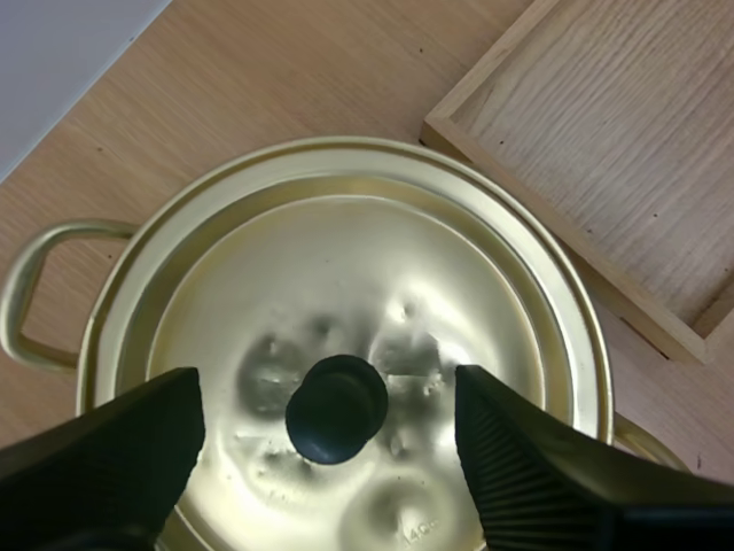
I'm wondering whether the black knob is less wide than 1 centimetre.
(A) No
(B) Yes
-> (A)
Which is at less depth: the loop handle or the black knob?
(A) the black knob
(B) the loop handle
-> (A)
